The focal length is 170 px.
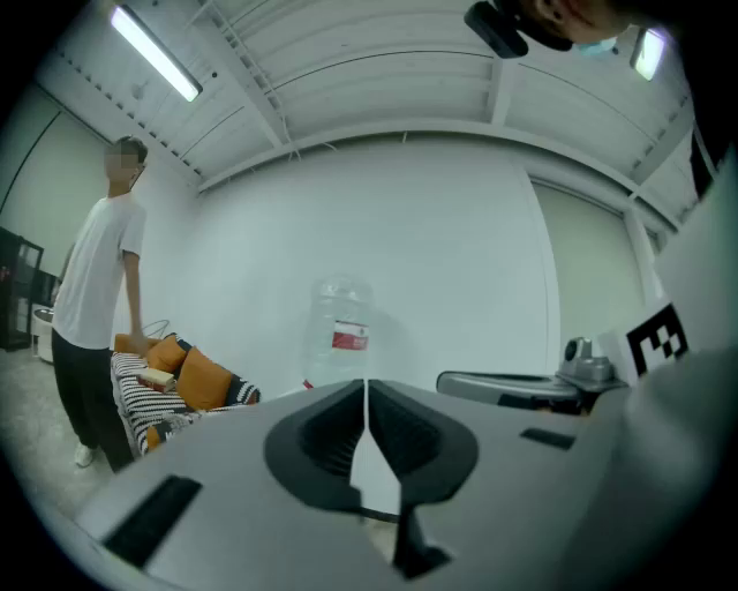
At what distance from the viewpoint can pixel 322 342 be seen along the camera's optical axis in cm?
59.8

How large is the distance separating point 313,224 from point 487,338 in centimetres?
126.9

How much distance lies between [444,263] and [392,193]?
0.609m

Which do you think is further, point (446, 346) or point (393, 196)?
point (393, 196)

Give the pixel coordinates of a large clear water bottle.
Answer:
[340,334]

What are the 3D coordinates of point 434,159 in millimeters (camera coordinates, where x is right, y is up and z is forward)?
(503, 1039, 1085)

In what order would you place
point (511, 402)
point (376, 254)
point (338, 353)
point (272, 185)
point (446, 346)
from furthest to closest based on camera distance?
point (272, 185), point (376, 254), point (446, 346), point (338, 353), point (511, 402)

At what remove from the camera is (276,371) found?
3.067 ft

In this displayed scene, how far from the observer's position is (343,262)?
1.012 m

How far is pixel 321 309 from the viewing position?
63.1cm

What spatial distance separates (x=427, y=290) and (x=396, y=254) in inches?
10.44

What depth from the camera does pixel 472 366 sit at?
0.712 m

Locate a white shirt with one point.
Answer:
(99,312)

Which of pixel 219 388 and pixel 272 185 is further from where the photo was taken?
pixel 272 185

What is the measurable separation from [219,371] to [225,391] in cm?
13.7

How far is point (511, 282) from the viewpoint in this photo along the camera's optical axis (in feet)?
2.517

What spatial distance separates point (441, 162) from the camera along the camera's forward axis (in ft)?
3.499

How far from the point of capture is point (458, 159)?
104.5cm

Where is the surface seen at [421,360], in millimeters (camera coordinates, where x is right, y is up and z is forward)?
(250, -306, 772)
